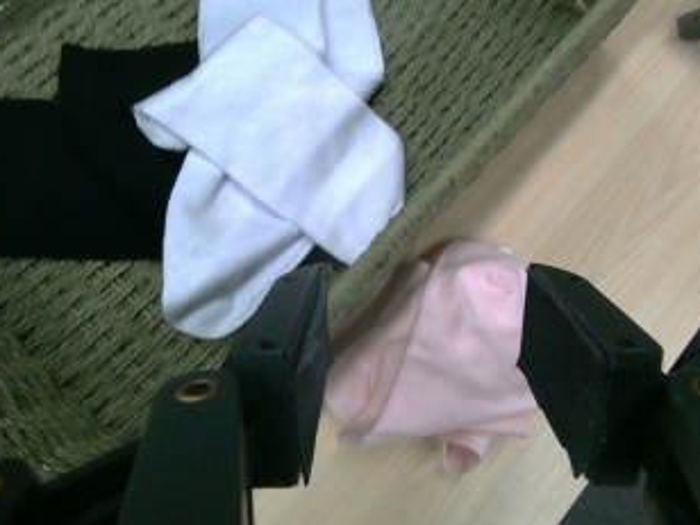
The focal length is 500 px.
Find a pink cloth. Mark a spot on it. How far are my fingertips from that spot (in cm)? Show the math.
Where the fingertips would meet: at (421, 305), depth ≈ 11.4 cm
Pink cloth: at (428, 380), depth ≈ 27.3 cm
Forward = object depth - fingertip depth = 27.3 - 11.4 = 15.9 cm
Right of the fingertips ≈ 1.7 cm
Down from the fingertips ≈ 5.2 cm
Total distance = √(forward² + right² + down²) = √(15.9² + 1.7² + 5.2²) = 16.8 cm
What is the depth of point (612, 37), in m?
0.326
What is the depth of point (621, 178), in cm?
31.2
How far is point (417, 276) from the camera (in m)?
0.284
